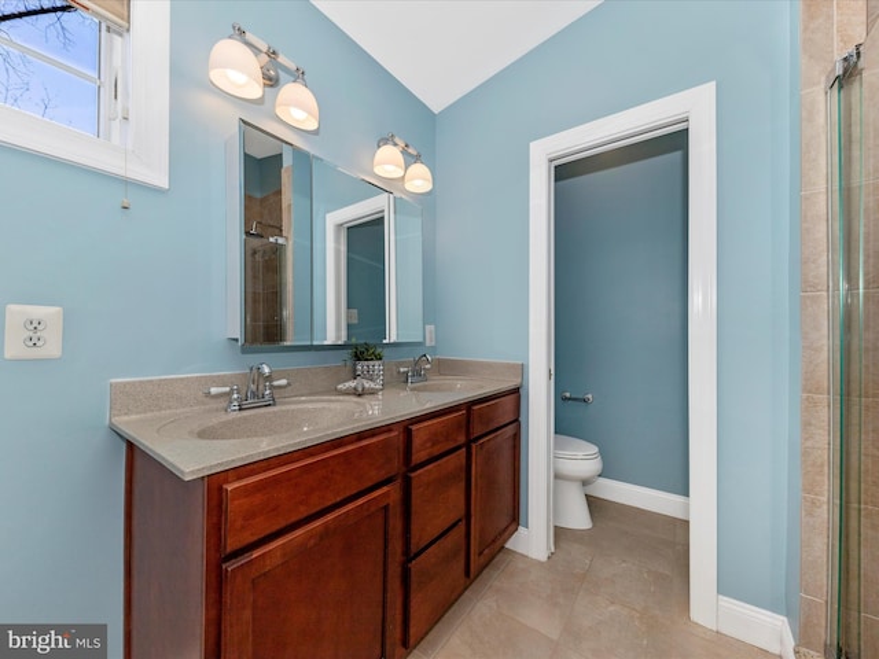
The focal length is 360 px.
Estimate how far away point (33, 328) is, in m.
0.859
